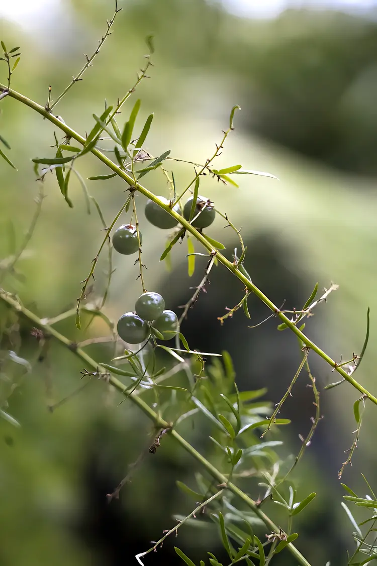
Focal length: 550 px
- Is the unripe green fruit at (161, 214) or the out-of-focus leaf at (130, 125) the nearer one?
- the out-of-focus leaf
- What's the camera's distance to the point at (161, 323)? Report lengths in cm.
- about 13 cm
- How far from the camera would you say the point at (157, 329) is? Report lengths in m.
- about 0.13 m
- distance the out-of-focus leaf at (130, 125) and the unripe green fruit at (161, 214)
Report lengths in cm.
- about 3 cm
